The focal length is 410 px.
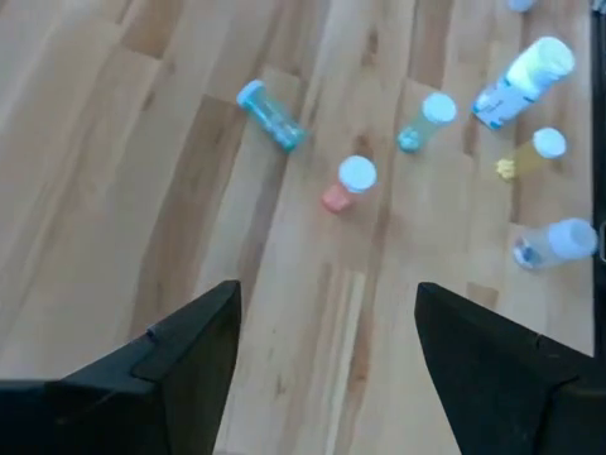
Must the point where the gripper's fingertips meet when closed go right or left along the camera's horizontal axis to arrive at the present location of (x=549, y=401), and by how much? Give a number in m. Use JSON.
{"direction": "right", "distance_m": 0.027}

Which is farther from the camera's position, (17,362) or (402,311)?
(402,311)

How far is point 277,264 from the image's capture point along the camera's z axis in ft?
1.095

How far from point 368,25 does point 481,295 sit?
0.292 meters

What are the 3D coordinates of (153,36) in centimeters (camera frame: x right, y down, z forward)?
(-13.5, -17.2, 36.6)

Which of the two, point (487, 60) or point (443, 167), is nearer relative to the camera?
point (443, 167)

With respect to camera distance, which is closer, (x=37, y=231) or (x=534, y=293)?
(x=37, y=231)

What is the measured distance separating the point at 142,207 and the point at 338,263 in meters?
0.166

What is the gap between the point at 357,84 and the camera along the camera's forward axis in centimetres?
40.2

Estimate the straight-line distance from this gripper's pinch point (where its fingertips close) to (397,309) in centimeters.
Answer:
25.3

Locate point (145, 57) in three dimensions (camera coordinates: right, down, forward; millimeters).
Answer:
(-139, -150, 358)

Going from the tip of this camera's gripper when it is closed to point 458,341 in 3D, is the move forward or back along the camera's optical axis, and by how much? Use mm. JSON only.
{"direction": "back", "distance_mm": 26}

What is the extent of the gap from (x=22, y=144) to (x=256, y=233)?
0.195m

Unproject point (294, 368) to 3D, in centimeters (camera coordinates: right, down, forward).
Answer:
(-0.6, 10.9, 31.5)

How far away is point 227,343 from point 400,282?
0.284 metres

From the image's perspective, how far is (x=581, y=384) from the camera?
58 mm

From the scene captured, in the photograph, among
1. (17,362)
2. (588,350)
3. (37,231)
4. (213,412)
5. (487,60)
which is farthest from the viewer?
(487,60)

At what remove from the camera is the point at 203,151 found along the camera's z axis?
1.136ft

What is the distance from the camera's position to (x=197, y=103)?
0.357m

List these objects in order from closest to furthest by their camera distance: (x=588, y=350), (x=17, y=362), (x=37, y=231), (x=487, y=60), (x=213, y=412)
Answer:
(x=213, y=412) < (x=17, y=362) < (x=37, y=231) < (x=588, y=350) < (x=487, y=60)

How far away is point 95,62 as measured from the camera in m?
0.346

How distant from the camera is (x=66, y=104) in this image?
0.330m

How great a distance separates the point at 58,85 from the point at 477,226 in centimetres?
38.9

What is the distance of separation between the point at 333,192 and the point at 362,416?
0.591 feet

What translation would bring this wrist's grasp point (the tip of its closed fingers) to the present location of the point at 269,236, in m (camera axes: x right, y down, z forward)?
(-0.037, -0.012, 0.229)

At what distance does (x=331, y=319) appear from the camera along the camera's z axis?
0.332m

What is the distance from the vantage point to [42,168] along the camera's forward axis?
31.2cm
